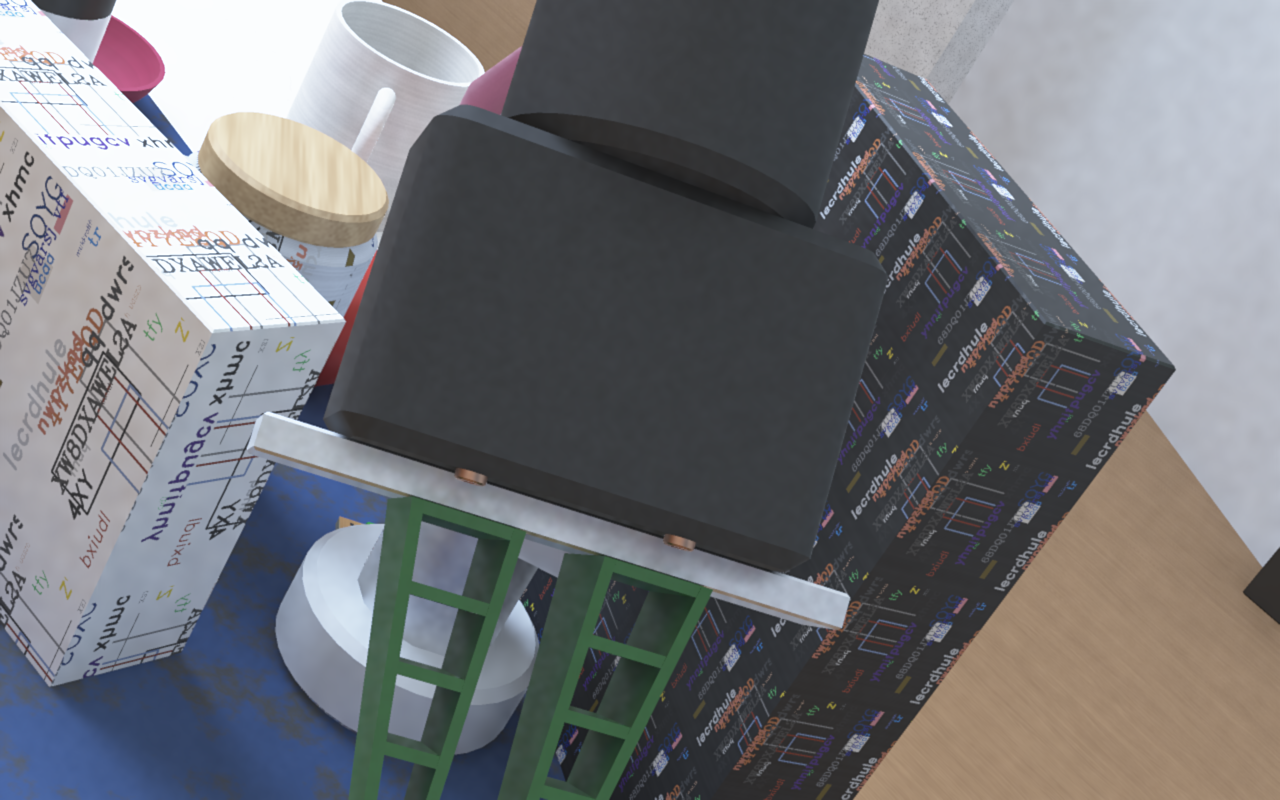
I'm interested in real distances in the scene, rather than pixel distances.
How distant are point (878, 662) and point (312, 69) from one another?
1.788 feet

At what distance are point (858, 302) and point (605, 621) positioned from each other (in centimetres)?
45.0

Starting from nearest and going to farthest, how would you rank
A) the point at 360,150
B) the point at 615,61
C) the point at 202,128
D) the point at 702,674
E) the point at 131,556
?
1. the point at 615,61
2. the point at 131,556
3. the point at 702,674
4. the point at 360,150
5. the point at 202,128

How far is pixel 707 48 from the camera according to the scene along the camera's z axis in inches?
10.92

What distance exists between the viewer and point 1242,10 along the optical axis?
417.0 cm

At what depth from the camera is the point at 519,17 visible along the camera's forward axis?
4.166m

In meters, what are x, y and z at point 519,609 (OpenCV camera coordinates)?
(-0.048, 0.084, 0.740)

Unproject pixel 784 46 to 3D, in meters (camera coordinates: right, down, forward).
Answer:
(0.022, -0.054, 0.282)

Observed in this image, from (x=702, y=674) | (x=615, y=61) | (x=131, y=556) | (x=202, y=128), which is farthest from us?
(x=202, y=128)

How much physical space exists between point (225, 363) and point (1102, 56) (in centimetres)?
429.5

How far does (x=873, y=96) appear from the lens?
662 millimetres

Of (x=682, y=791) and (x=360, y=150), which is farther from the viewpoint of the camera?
(x=360, y=150)

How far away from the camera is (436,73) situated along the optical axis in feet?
3.498

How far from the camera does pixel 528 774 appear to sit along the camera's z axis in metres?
0.284

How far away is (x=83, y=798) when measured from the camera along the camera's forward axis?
1.961 ft

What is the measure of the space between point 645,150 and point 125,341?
0.353 metres

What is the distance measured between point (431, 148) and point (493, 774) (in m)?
0.467

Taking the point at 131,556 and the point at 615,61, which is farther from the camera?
the point at 131,556

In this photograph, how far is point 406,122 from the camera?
99.9 centimetres

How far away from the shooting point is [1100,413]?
1.888 feet

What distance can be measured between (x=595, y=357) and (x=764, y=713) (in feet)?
1.191

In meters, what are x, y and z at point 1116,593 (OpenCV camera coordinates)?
(0.822, 0.334, 3.184)
